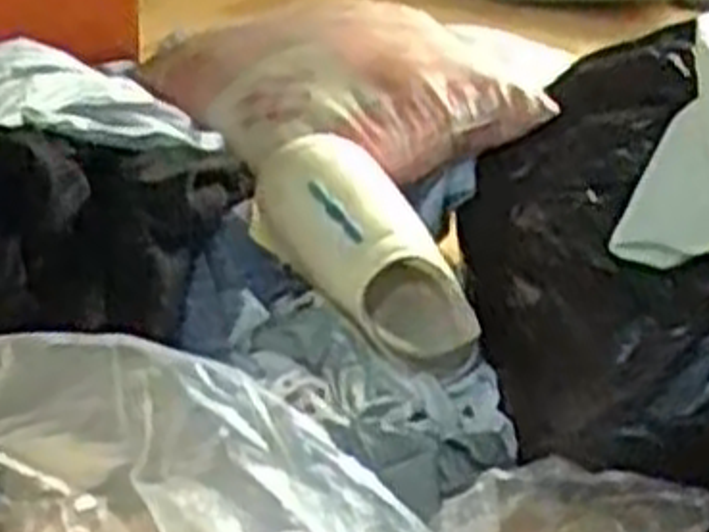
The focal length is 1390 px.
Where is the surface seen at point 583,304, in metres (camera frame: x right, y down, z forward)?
(0.197, 0.033, 1.199)

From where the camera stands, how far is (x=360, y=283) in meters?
1.228

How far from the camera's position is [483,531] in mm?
1062

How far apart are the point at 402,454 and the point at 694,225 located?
1.069 feet

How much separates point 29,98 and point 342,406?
0.396 meters

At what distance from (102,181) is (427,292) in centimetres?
30.5

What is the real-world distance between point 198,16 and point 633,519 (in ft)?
3.708

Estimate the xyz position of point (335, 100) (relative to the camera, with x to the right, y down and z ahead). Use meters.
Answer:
(-0.018, -0.155, 1.299)

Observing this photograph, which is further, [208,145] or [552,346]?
[208,145]

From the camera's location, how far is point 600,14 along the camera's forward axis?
2.076 meters

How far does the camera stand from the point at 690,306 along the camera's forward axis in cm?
116.5

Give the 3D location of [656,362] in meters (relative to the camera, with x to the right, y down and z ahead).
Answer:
(0.251, 0.080, 1.163)

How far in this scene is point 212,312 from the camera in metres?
1.258

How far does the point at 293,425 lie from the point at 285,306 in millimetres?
301

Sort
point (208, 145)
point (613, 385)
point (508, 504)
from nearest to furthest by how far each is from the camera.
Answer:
point (508, 504) → point (613, 385) → point (208, 145)

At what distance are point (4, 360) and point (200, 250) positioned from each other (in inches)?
10.87

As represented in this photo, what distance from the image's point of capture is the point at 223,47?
4.747 feet

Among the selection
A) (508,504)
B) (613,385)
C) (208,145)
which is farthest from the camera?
(208,145)

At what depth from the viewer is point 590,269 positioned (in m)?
1.215

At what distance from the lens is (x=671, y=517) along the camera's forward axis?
3.594 feet

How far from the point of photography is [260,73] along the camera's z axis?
140.1 cm

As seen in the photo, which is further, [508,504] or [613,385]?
[613,385]
